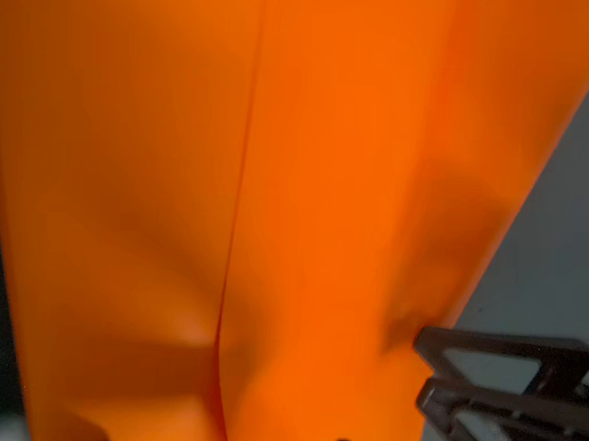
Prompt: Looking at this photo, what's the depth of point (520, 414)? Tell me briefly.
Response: Estimated at 163 mm.

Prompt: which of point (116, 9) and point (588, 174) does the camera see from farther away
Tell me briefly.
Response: Point (588, 174) is farther.

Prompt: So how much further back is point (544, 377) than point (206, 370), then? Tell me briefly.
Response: 66 mm, approximately.

